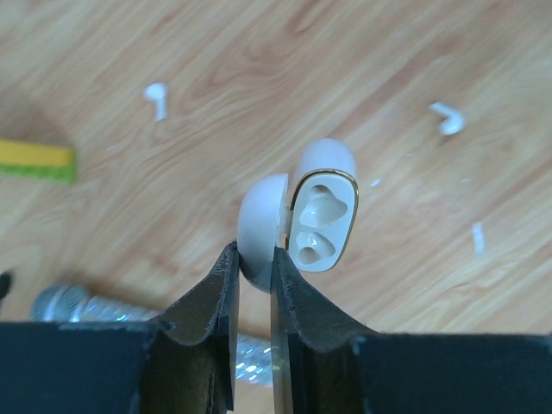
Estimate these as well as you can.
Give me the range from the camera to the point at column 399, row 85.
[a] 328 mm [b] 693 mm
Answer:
[a]
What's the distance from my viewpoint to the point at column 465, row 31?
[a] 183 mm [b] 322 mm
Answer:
[b]
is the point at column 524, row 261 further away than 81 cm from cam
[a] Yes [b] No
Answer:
[b]
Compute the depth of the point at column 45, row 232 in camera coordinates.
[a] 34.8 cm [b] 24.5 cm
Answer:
[a]
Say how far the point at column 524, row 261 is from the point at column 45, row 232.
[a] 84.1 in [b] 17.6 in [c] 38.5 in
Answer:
[b]
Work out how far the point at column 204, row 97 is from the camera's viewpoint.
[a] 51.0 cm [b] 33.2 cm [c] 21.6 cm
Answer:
[b]
